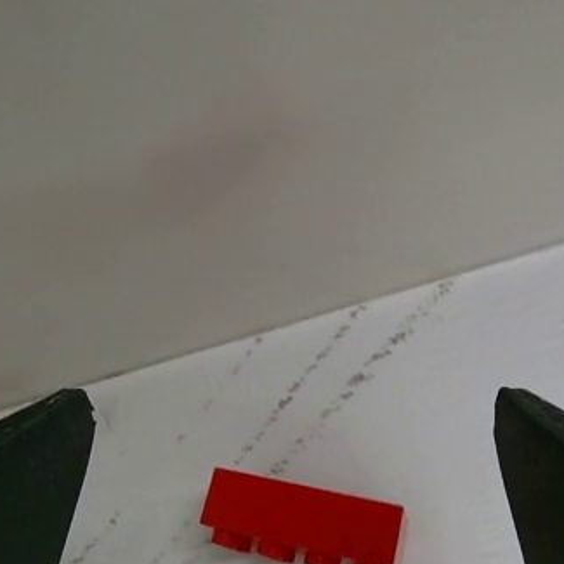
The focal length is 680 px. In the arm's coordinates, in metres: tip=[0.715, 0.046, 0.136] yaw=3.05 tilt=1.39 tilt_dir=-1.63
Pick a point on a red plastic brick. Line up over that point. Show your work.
Red plastic brick: at (287, 518)
Spot straight below the gripper: (332, 493)
Offset right in the image ~ -0.015 m
Offset up in the image ~ -0.006 m
Image right, in the arm's axes = (cos(yaw), sin(yaw)) = (cos(3.05), sin(3.05)) = (-0.996, 0.091)
Image up, in the arm's axes = (-sin(yaw), cos(yaw)) = (-0.091, -0.996)
Move = offset right * image right + offset up * image up = -0.015 * (-0.996, 0.091) + (-0.006) * (-0.091, -0.996) = (0.015, 0.005) m
Target = tip + move = (0.715, 0.046) + (0.015, 0.005) = (0.730, 0.051) m
Distance to move = sqrt(0.015**2 + 0.005**2) = 0.016 m
Lined up already (within 0.02 m)? 0.016 < 0.02, so yes
